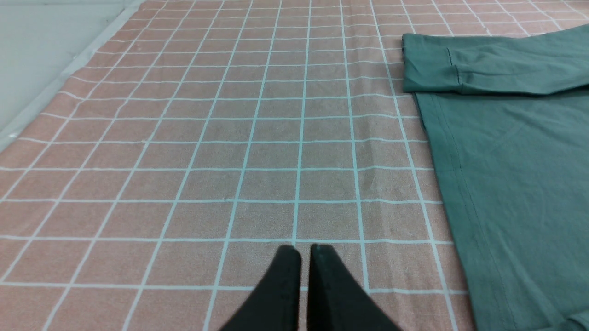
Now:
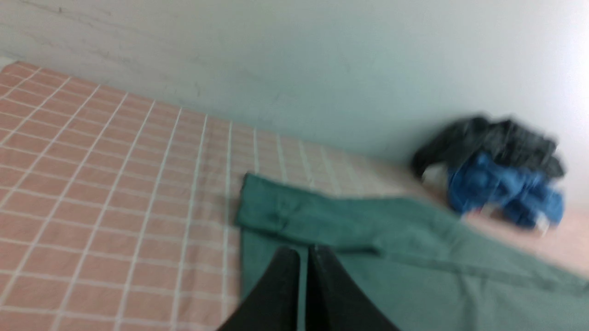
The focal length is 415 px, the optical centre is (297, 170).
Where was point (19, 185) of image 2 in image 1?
[175, 95]
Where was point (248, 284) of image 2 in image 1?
[440, 148]
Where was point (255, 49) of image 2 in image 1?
out of view
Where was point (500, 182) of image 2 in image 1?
out of view
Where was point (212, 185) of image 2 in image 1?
[366, 58]
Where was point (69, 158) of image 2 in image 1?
[214, 63]
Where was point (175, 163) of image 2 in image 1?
[320, 47]
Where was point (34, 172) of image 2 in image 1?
[185, 81]
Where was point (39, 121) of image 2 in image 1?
[180, 39]
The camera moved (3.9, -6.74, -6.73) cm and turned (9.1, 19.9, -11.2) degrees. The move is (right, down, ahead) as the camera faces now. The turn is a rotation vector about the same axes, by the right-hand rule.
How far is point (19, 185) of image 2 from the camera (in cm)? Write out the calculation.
Match in image 1: (175, 95)
Lens distortion: small
Corrected for the turn = (175, 95) rotated by (-9.1, -19.9, 11.2) degrees = (13, 113)
Parallax in y = 113 - 185 = -72 px
Pixels from centre = 113 - 170 = -57 px
Depth = (focal length × move down - pixels from centre × move ahead) / parallax = (415 × (-6.74) - (-57) × (-6.73)) / (-72) = (-2797.1 - 383.61) / (-72) = -3180.71 / (-72) = 44.2 cm
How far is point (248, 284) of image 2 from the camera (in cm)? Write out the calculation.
Match in image 1: (440, 148)
Lens distortion: small
Corrected for the turn = (440, 148) rotated by (-9.1, -19.9, 11.2) degrees = (287, 227)
Parallax in y = 227 - 284 = -57 px
Pixels from centre = 227 - 170 = 57 px
Depth = (focal length × move down - pixels from centre × move ahead) / parallax = (415 × (-6.74) - 57 × (-6.73)) / (-57) = (-2797.1 - (-383.61)) / (-57) = -2413.49 / (-57) = 42.3 cm
